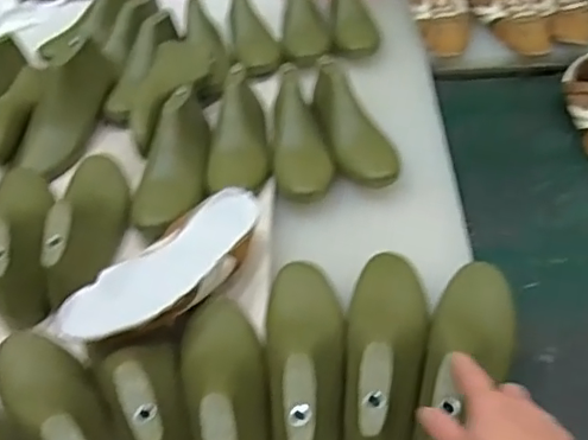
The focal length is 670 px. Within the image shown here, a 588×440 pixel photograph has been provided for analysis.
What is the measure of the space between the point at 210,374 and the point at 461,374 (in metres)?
0.225

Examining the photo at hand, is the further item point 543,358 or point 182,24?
point 182,24

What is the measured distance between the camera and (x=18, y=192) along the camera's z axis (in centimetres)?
87.1

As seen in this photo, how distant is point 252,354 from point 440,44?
2.252 ft

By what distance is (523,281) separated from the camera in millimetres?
779

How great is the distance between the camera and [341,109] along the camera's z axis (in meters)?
0.875

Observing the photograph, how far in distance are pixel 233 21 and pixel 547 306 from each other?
70.1cm

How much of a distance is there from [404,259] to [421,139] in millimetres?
243

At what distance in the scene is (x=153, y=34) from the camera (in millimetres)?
1055

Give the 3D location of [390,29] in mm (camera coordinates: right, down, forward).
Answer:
(169, -335, 1153)

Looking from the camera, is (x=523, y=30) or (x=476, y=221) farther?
(x=523, y=30)

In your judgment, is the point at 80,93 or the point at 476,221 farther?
the point at 80,93

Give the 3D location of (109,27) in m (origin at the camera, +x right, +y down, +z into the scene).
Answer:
(-0.315, -0.331, 1.155)

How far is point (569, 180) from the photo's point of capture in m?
0.902

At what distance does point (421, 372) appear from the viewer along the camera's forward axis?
0.625m

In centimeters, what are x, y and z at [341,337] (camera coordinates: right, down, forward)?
(4.7, 11.5, 65.4)

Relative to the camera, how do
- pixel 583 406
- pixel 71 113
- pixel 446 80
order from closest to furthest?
pixel 583 406 → pixel 71 113 → pixel 446 80

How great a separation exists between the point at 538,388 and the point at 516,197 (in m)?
0.279

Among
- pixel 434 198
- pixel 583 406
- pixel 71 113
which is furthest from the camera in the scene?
pixel 71 113

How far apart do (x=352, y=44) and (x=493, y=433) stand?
78.4 centimetres

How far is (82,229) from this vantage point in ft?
2.598

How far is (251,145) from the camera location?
0.877 m

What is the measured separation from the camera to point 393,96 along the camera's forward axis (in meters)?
0.978
